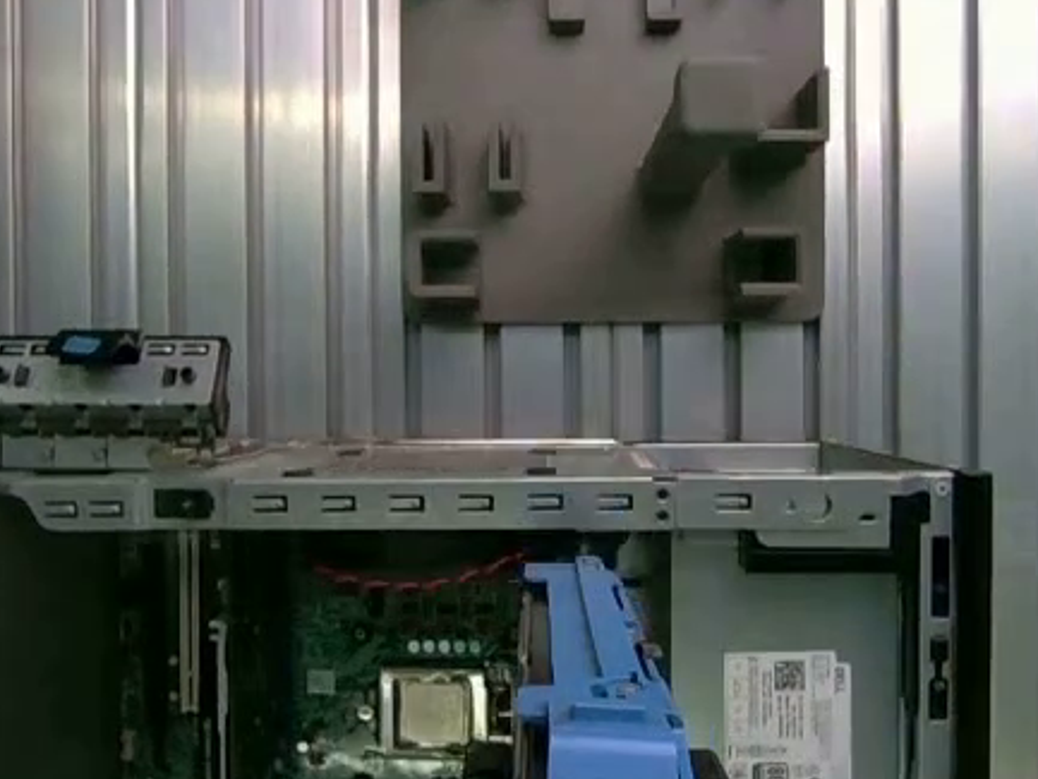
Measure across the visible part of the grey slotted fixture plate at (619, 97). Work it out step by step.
Real size ≈ 19.9 cm
Edge pixels: (405, 97), (826, 93)
Size in pixels = √((826 - 405)² + (97 - 93)²) = 421 px
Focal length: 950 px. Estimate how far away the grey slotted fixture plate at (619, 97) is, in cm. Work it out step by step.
Depth = focal length · real size / size in pixels = 950 · 19.9 / 421 = 44.9 cm
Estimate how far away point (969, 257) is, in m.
0.470
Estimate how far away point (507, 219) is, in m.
0.462
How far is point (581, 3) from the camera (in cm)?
45.1
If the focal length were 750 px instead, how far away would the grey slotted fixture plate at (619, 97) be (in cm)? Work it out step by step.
Depth = focal length · real size / size in pixels = 750 · 19.9 / 421 = 35.5 cm
